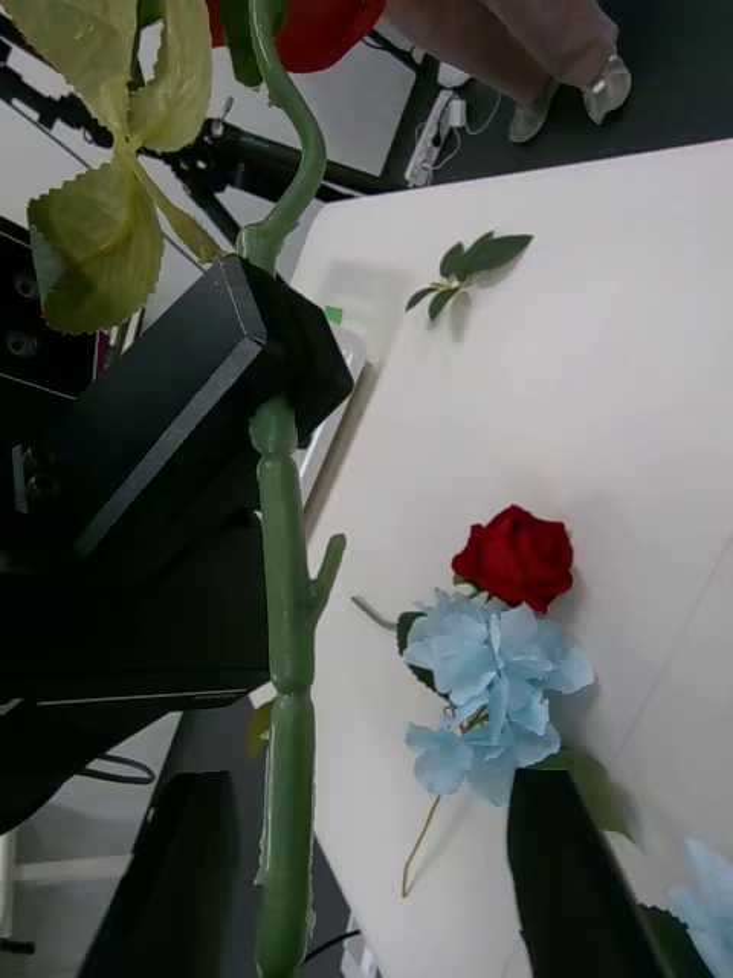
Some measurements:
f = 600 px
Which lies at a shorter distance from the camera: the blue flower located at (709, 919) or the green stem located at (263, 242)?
The nearer one is the green stem.

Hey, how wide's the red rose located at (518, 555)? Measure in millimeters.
Around 83mm, I'd say.

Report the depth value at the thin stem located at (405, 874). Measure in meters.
That's 0.524m.

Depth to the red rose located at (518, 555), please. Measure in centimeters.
About 43.1cm from the camera.

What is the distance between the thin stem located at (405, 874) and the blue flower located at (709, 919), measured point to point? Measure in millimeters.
325mm

